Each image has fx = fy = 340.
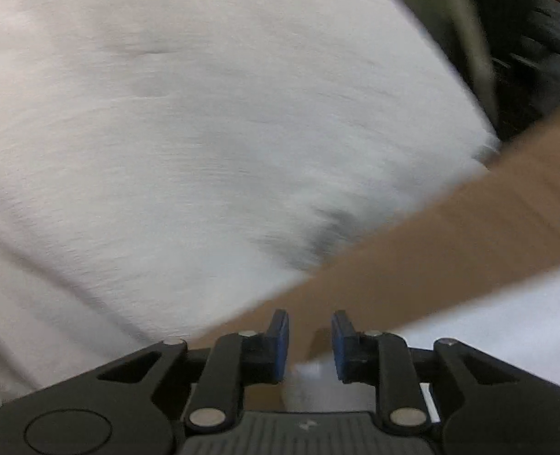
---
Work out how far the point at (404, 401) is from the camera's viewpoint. 0.065 meters
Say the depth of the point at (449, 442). 0.050 meters
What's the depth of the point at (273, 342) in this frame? 0.100 meters
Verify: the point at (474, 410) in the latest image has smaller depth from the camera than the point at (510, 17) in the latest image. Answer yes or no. Yes
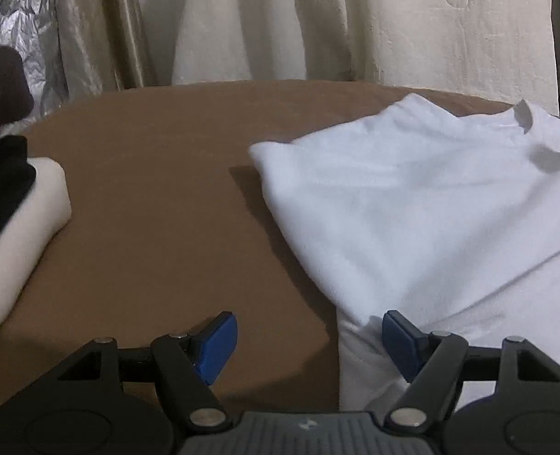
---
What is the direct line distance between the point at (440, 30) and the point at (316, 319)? 0.573 meters
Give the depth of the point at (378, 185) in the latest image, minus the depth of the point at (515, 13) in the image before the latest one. -0.192 meters
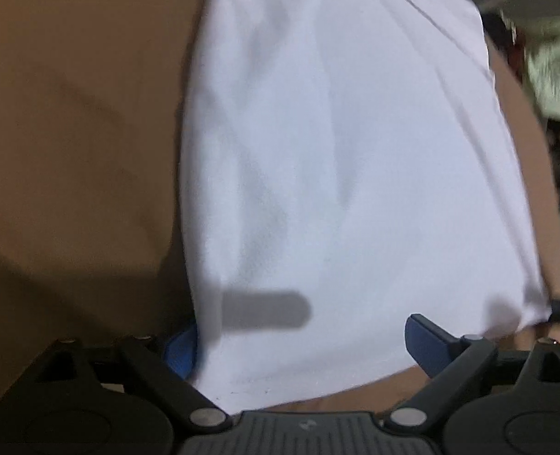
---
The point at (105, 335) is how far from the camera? 0.123 meters
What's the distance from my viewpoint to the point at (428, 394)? 0.066 meters
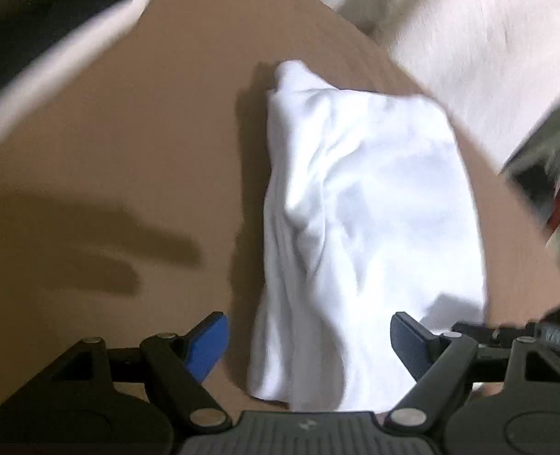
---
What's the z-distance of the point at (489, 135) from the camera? 0.652 meters
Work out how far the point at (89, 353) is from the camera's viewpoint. 0.083 meters
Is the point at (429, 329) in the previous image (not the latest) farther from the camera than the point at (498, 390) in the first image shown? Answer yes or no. Yes
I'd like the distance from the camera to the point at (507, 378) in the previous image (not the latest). 0.075 meters
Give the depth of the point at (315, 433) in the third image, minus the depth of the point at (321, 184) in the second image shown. -0.169 meters
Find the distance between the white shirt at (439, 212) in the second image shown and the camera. 0.198 meters
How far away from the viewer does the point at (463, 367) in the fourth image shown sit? 0.075 meters
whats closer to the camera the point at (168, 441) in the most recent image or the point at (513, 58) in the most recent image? The point at (168, 441) in the most recent image
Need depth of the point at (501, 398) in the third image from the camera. 0.056 meters
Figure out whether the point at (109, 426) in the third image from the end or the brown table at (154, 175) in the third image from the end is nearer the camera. The point at (109, 426) in the third image from the end
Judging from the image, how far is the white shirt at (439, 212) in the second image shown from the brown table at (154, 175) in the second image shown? 0.226 meters
